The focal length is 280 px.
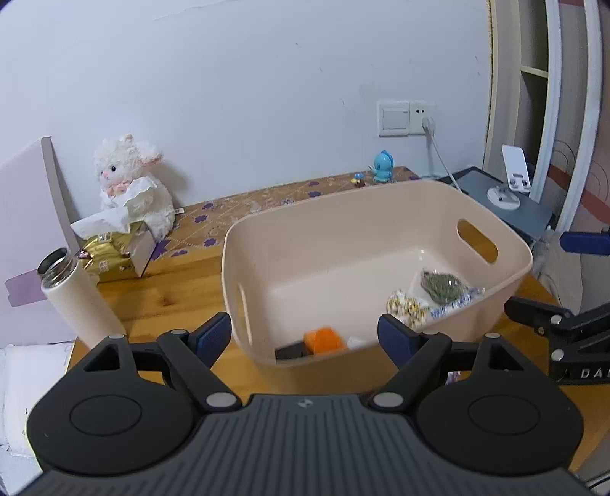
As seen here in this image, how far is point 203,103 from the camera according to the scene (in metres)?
0.515

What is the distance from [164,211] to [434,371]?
1.912ft

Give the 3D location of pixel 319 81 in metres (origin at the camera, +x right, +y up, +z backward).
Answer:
(0.026, 0.367, -0.546)

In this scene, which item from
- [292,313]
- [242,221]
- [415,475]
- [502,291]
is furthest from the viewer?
[292,313]

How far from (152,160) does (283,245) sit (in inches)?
13.18

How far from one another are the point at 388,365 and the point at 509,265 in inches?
7.24

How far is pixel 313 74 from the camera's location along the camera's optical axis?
0.533 m

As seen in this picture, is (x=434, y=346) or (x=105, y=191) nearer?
(x=434, y=346)

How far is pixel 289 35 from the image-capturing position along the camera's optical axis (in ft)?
1.538

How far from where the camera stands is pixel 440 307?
1.062ft

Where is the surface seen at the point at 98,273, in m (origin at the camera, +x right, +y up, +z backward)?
(-0.385, -0.044, -0.422)

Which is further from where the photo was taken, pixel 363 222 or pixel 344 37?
pixel 344 37

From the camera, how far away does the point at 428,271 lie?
38.6 centimetres

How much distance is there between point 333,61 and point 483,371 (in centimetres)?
64.0

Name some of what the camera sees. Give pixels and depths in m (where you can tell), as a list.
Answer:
- orange cube [323,339]: 0.286 m
- white plush lamb [133,179]: 0.469 m
- beige plastic basket [343,206]: 0.356 m
- floral fabric scrunchie [405,305]: 0.318 m
- black block [290,350]
- wooden tabletop [171,293]: 0.406 m

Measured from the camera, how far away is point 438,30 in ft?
1.648

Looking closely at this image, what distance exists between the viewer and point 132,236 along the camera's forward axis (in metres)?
0.437

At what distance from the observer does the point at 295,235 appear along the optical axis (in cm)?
35.8
